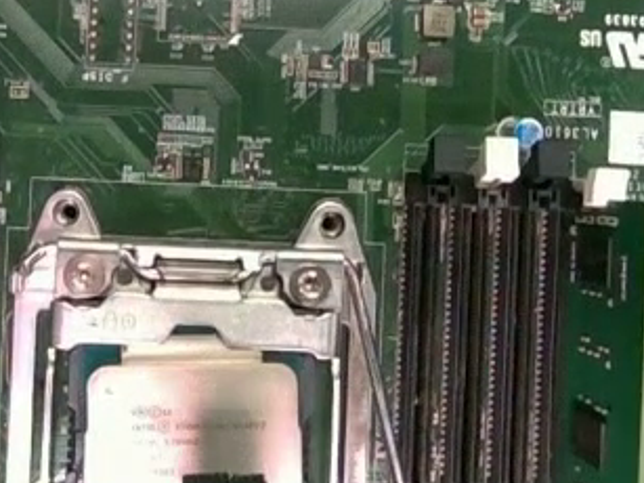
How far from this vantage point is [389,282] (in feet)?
0.598

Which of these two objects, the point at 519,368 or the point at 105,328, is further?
the point at 519,368

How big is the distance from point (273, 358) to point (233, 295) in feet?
0.050

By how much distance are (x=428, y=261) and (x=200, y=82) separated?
61mm

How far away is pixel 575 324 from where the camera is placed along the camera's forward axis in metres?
0.180

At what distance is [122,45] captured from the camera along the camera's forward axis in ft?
0.556

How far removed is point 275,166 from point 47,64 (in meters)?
0.053

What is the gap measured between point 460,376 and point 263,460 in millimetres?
45

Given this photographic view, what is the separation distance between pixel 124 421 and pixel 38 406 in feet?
0.063

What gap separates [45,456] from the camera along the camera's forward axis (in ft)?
0.556

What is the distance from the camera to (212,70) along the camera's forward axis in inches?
6.83

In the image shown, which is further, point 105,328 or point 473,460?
point 473,460

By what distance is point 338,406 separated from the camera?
0.591 feet

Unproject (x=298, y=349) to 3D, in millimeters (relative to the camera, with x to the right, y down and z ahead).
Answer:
(-5, 22, 174)

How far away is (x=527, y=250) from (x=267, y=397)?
0.062 metres

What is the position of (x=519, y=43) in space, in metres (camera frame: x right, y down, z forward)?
(0.042, -0.043, 0.186)

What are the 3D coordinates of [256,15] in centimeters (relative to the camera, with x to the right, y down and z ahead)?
(-1.4, -4.8, 17.5)

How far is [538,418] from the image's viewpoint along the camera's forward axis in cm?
18.7

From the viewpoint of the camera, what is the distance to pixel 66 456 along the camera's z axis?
0.170 meters

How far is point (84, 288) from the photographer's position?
0.543ft
